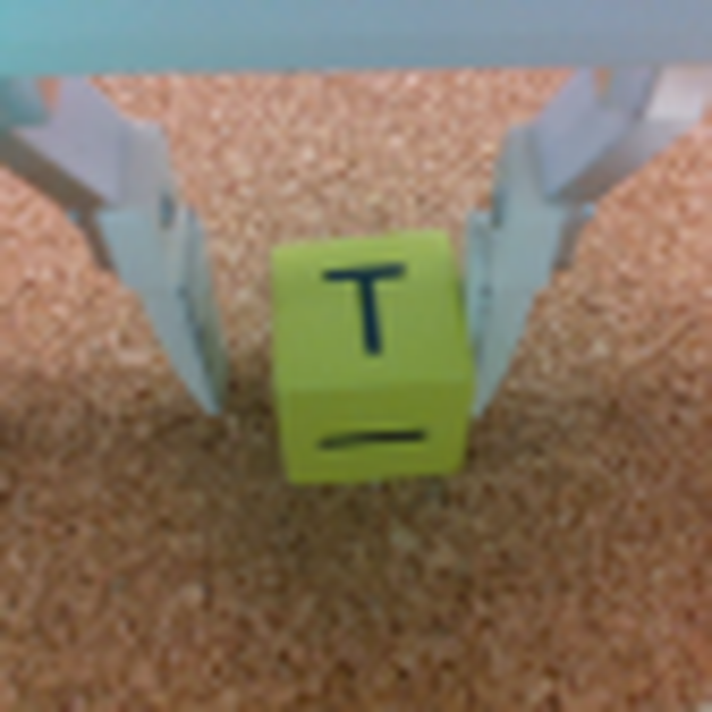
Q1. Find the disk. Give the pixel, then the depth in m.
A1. not found

